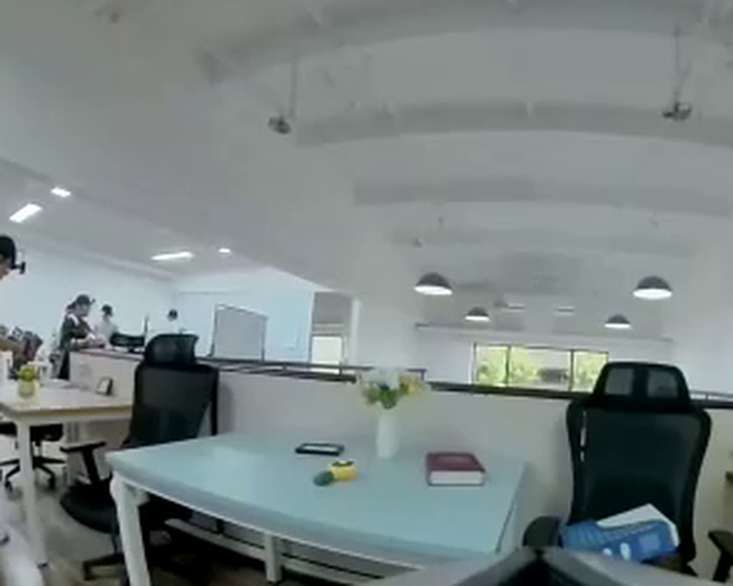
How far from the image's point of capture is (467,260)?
6.06m

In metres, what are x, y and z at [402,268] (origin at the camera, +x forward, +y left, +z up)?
(6.610, -0.593, 0.428)

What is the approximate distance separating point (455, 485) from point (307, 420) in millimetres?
931

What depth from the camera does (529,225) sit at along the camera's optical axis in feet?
16.72

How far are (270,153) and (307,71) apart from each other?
111.4 cm

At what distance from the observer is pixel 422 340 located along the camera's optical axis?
712.3 centimetres

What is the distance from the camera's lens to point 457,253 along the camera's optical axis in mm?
6099

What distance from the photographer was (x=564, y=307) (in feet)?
18.73

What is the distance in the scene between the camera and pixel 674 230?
4.05 m

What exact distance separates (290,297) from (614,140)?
4.92m

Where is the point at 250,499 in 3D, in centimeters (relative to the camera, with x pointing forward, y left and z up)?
(84.2, 29.6, -45.3)

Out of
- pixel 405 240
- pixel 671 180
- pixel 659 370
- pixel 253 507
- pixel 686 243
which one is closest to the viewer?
pixel 253 507

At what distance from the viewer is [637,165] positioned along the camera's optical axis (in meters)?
3.50

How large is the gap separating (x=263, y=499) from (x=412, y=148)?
4.33 metres

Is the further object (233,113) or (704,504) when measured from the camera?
(233,113)

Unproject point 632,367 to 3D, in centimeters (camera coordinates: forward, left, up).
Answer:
(105.6, -89.5, -24.0)

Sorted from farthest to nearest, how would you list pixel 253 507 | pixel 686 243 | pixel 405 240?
pixel 405 240 > pixel 686 243 > pixel 253 507

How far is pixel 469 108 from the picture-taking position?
3.83 meters

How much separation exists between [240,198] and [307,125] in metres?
1.17

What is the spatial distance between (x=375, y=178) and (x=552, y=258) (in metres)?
2.90

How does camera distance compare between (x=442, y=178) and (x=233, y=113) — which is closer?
(x=233, y=113)

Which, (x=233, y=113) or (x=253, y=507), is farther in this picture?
(x=233, y=113)

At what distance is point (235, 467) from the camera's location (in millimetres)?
1113
